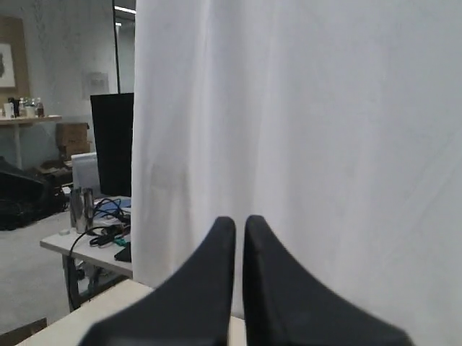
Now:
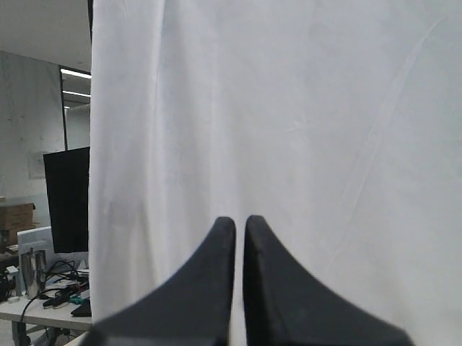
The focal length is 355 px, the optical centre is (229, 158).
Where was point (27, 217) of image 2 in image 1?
[81, 135]
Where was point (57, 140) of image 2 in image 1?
[109, 61]
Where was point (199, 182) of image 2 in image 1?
[247, 158]
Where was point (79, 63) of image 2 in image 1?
out of view
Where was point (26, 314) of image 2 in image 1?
[74, 250]
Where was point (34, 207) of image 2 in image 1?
[88, 127]
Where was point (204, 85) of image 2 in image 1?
[264, 47]
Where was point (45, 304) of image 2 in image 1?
[91, 242]
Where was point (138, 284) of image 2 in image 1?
[177, 248]
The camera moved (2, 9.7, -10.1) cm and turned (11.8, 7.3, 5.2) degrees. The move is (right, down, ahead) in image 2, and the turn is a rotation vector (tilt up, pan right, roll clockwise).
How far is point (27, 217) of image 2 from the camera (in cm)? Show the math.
Same point in image 1: (81, 135)
Lens distortion: small
Without the rotation = (81, 135) rotated by (-11.8, -7.3, -5.2) degrees = (24, 226)
Disparity in y = 226 - 217 = 9 px, too small to triangulate
Depth by eye: about 399.2 cm
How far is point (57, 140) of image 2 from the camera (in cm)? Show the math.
Same point in image 1: (109, 61)
Lens distortion: small
Without the rotation = (109, 61) rotated by (-11.8, -7.3, -5.2) degrees = (55, 147)
Disparity in y = 147 - 140 = 7 px, too small to triangulate
Depth by eye: about 432.7 cm
